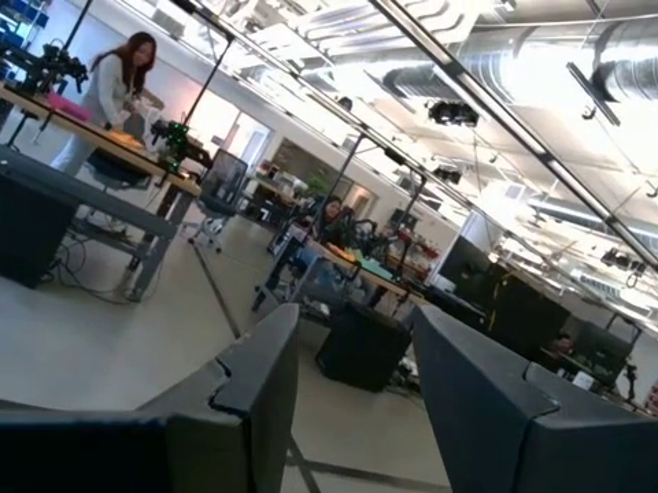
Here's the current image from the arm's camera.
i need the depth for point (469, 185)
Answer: 5.15 m.
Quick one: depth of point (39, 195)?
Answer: 2.45 m.
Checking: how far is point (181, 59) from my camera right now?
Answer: 4.99 m.
